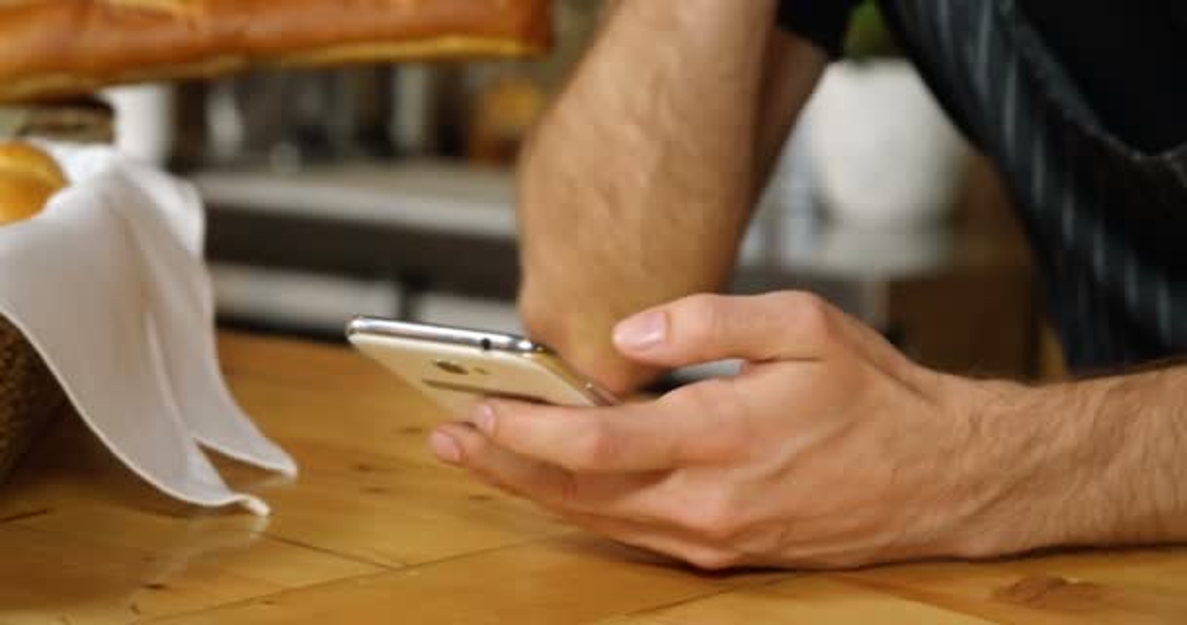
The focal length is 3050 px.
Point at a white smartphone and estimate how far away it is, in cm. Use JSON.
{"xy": [471, 366], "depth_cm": 85.9}
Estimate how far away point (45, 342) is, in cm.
91.6
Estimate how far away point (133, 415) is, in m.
0.984
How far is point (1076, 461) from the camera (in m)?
0.937
